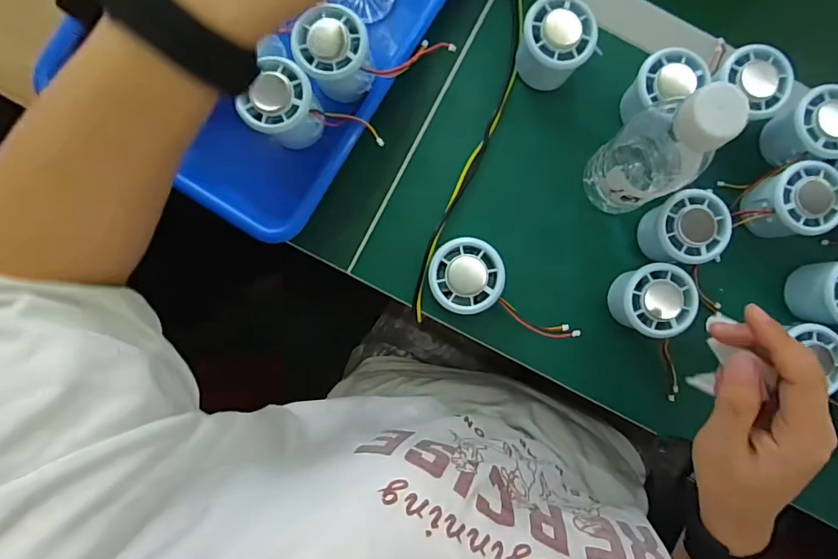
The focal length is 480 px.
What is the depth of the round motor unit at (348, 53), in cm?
38.9
